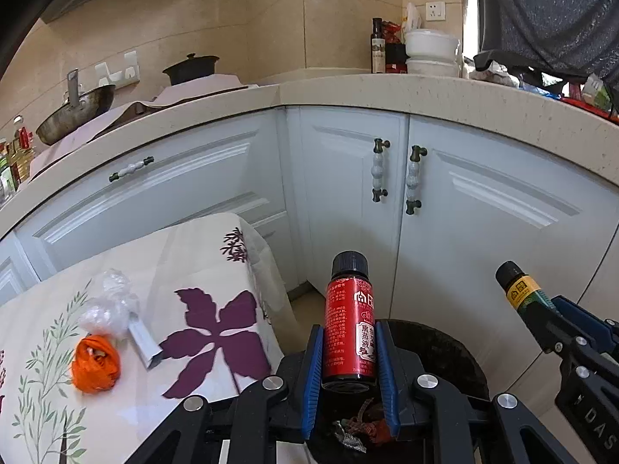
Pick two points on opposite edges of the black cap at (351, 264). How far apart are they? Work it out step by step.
Real size ~ 1.8 cm
Opposite edges: (332, 264), (367, 265)
Size in the image = sqrt((367 - 332)**2 + (265 - 264)**2) = 35 px
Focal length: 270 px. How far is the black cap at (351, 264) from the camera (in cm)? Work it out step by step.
Depth = focal length * real size / size in the image = 270 * 1.8 / 35 = 13.9 cm
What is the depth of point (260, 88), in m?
0.51
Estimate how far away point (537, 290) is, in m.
0.14
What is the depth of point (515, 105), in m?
0.21
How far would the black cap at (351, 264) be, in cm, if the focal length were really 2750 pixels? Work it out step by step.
Depth = focal length * real size / size in the image = 2750 * 1.8 / 35 = 141.4 cm
